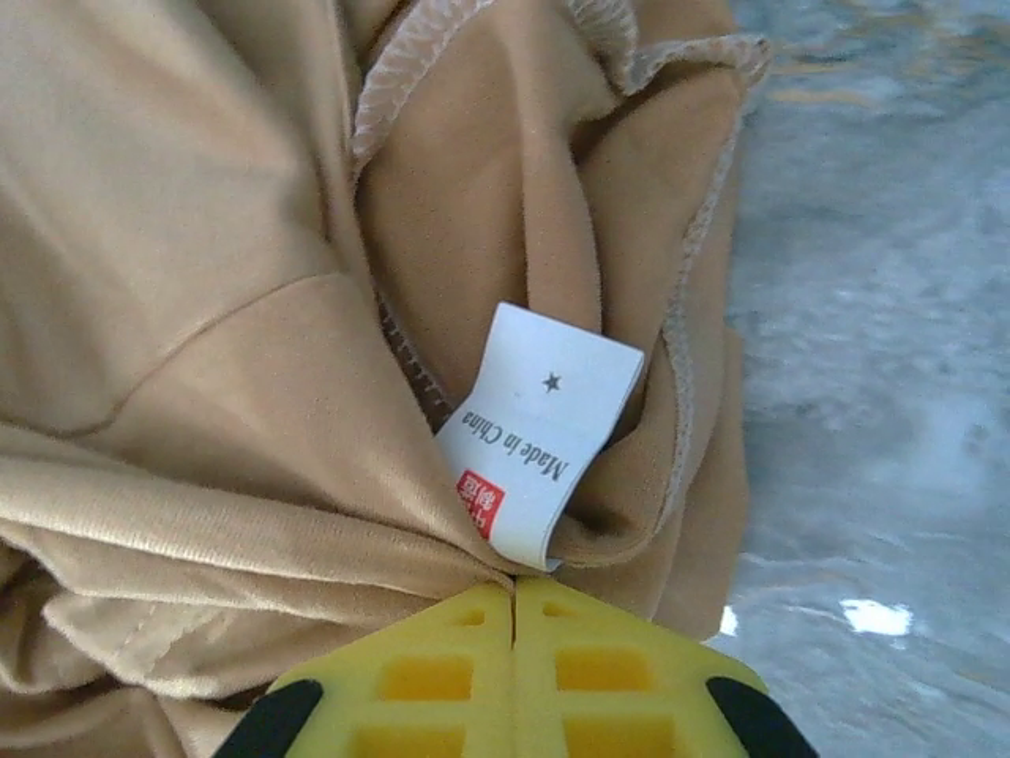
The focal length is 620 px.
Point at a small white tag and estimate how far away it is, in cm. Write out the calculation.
Location: (542, 409)
Edges: (483, 534), (570, 328)
Size in the image = sqrt((570 - 483)^2 + (534 - 328)^2) = 224 px
Real size ≈ 3.0 cm
Depth = focal length * real size / size in the image = 620 * 3.0 / 224 = 8.3 cm
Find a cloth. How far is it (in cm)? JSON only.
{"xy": [275, 209], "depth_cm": 8.7}
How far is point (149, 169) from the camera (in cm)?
9.1
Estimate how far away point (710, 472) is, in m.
0.106
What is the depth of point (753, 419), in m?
0.110
